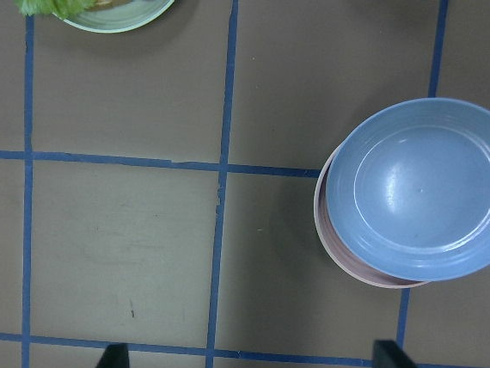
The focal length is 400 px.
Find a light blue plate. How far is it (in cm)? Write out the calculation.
Location: (408, 188)
Edges: (408, 101), (408, 279)
Span in pixels = 279 - 101 = 178 px
Real span ≈ 20.2 cm
Depth = focal length × real span / span in pixels = 400 × 20.2 / 178 = 45.4 cm
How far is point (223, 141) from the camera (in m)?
0.494
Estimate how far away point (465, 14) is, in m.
0.460
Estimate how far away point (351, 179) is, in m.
0.486
